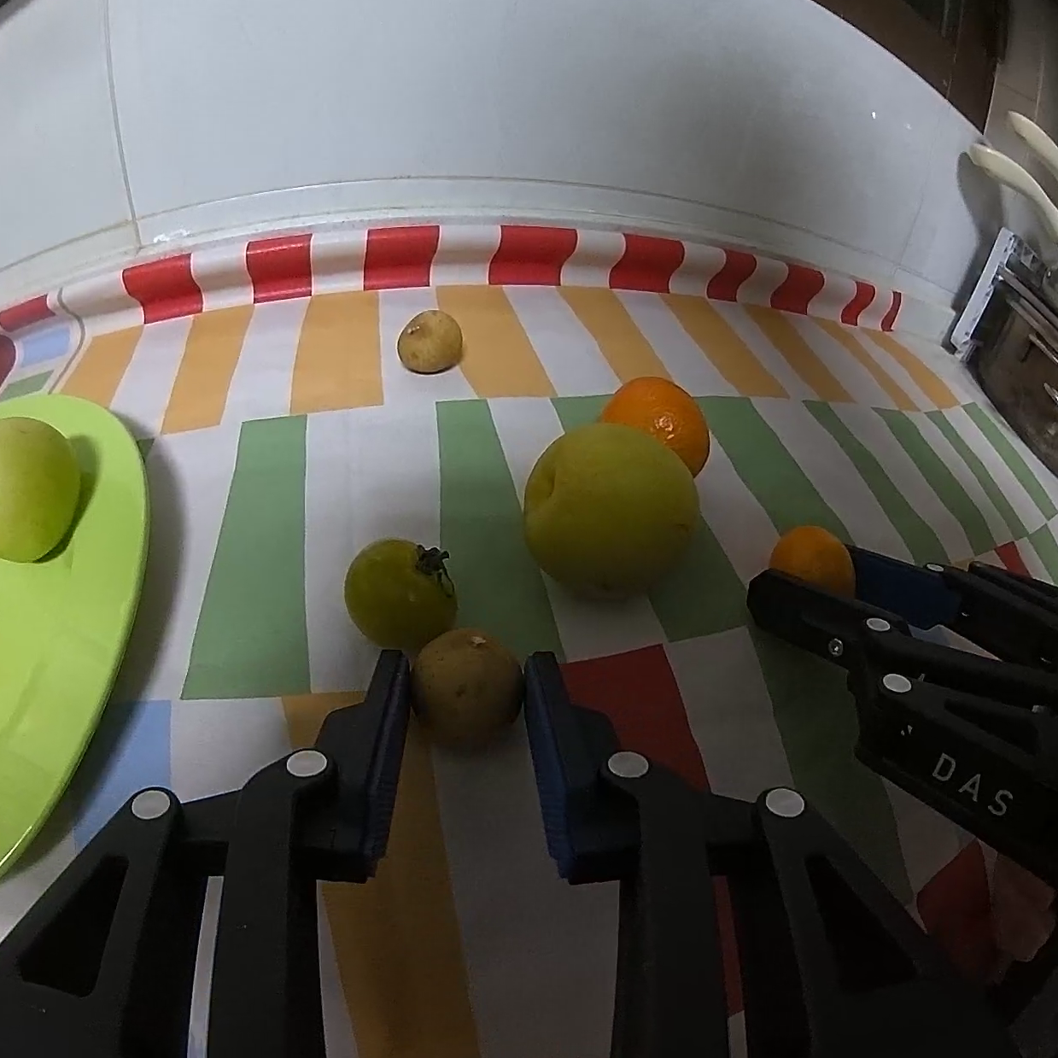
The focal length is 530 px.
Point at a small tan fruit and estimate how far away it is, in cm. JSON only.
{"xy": [430, 342], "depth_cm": 20.5}
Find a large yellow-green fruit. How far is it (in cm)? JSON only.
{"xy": [610, 509], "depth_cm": 12.5}
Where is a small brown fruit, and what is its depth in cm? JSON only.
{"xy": [467, 685], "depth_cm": 11.0}
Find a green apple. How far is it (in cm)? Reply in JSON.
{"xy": [16, 488], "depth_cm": 11.8}
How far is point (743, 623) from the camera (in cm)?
14.9
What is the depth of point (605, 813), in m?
0.07
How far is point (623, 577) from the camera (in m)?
0.13
